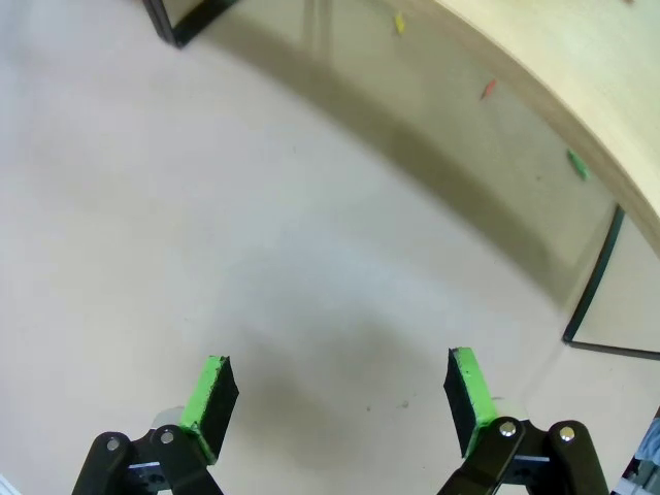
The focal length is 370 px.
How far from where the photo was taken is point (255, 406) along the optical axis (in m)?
0.236

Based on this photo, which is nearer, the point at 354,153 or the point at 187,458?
the point at 187,458

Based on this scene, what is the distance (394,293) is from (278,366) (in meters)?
0.093

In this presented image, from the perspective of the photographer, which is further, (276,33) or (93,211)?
(276,33)

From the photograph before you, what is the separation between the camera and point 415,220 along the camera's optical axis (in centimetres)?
25.8

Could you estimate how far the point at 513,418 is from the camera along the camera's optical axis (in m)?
0.085

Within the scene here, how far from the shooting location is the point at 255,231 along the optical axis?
0.246 m

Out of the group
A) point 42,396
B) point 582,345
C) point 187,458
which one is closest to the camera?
point 187,458

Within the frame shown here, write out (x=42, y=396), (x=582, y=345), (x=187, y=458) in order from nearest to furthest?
(x=187, y=458)
(x=42, y=396)
(x=582, y=345)

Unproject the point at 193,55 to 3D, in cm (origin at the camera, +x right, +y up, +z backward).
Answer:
(-10.8, 15.8, -25.2)

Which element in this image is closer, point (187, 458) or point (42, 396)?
point (187, 458)

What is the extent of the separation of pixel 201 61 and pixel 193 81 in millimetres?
20

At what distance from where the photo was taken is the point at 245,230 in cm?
24.5

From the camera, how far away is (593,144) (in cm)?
10.5

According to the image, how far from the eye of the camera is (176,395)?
0.231m

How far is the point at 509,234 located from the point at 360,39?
19.6cm

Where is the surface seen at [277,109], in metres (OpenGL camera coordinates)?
(-0.038, 0.106, -0.255)

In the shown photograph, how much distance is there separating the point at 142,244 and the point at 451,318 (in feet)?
0.734

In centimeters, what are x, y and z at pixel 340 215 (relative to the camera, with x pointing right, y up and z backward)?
(0.7, 2.8, -25.3)

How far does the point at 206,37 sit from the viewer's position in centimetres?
25.4

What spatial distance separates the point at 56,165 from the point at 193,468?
27.2 cm

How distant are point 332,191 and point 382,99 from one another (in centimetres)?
8.4

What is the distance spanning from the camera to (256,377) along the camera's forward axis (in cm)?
23.8
